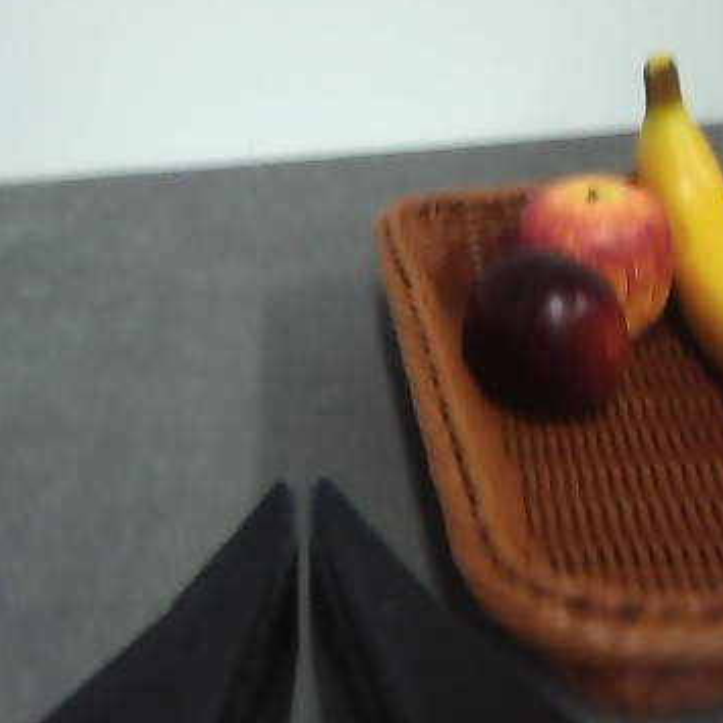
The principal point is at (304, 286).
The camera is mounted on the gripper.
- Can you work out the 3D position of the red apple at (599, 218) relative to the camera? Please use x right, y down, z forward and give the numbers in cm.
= (12.3, -2.8, 38.5)
